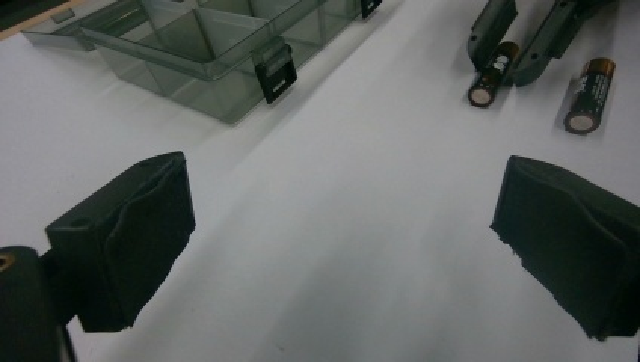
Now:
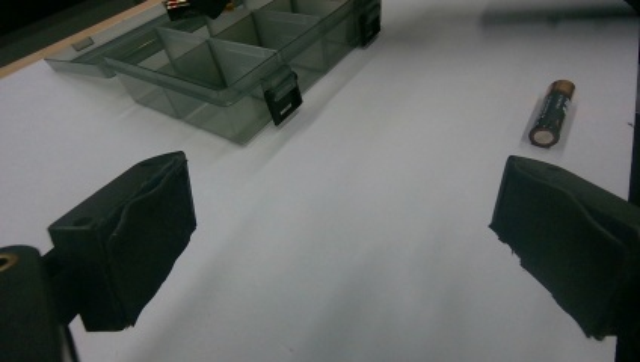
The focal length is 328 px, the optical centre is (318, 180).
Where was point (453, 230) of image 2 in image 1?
[460, 218]
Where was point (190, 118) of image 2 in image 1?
[177, 95]
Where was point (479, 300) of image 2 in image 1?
[488, 296]
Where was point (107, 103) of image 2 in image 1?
[89, 79]
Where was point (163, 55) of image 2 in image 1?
[148, 26]
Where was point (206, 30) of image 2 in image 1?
[193, 0]
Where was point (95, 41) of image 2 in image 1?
[78, 12]
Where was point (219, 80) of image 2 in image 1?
[208, 54]
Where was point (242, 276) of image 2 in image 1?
[230, 268]
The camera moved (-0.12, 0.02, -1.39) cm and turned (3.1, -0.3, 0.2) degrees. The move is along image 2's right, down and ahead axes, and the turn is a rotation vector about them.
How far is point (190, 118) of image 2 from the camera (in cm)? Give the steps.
Match in image 1: (177, 95)
Lens distortion: small
Corrected for the turn = (177, 95) rotated by (-3.1, 0.3, -0.2) degrees = (180, 114)
Disparity in x = 180 - 190 = -10 px
Pixels from centre = 180 - 318 = -138 px
Depth = (focal length * move right - pixels from centre * move ahead) / disparity = (328 * (-0.12) - (-138) * (-1.39)) / (-10) = (-39.36 - 191.82) / (-10) = -231.18 / (-10) = 23.1 cm
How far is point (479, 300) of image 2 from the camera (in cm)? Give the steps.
Match in image 1: (488, 296)
Lens distortion: small
Corrected for the turn = (488, 296) rotated by (-3.1, 0.3, -0.2) degrees = (494, 316)
Disparity in y = 316 - 300 = 16 px
Pixels from centre = 316 - 180 = 136 px
Depth = (focal length * move down - pixels from centre * move ahead) / disparity = (328 * 0.02 - 136 * (-1.39)) / 16 = (6.56 - (-189.04)) / 16 = 195.6 / 16 = 12.2 cm
